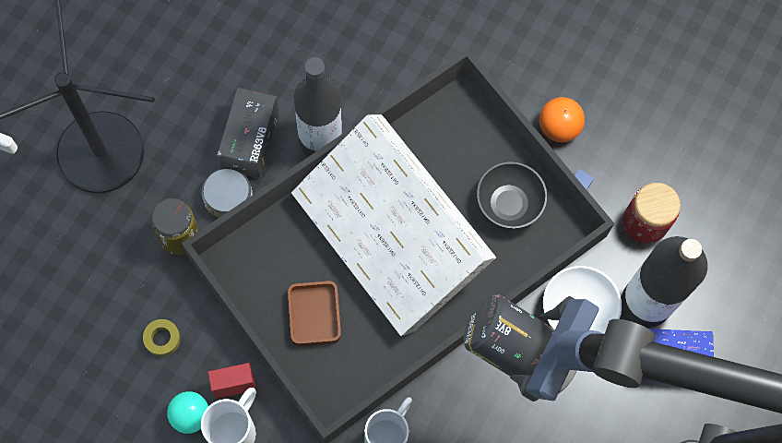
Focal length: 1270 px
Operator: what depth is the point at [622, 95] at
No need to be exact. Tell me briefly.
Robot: 2.3 meters.
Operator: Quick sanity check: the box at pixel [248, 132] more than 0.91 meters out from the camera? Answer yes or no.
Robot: Yes.
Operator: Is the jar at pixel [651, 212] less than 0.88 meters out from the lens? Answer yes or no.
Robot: No.
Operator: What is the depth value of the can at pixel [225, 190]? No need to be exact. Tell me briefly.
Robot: Around 2.2 meters.
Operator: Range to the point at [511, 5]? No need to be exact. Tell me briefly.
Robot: Looks like 2.3 meters.
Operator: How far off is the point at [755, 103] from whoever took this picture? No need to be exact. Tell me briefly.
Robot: The camera is 2.3 meters from the point at [755, 103].
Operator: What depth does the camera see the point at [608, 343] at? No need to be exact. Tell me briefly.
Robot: I'd estimate 1.5 meters.
